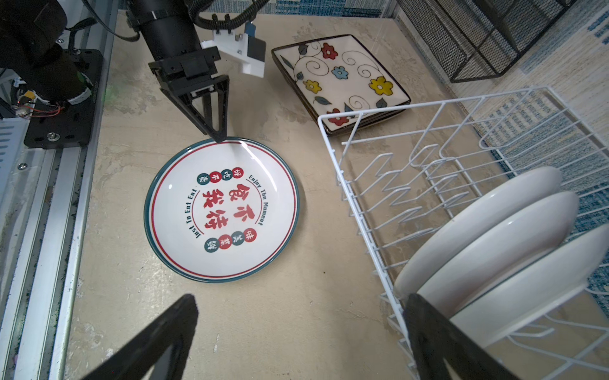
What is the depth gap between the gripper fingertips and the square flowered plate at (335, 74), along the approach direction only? 423 mm.
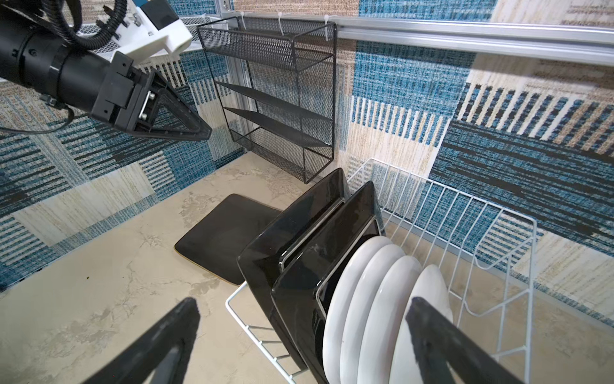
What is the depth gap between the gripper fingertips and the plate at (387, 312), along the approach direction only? 91 mm.
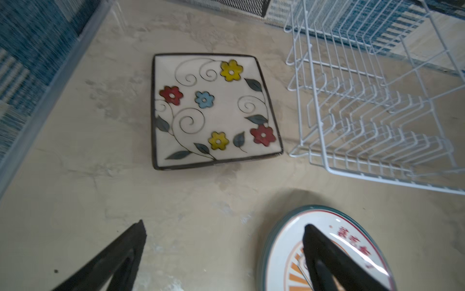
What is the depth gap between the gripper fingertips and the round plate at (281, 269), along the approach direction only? 73 mm.
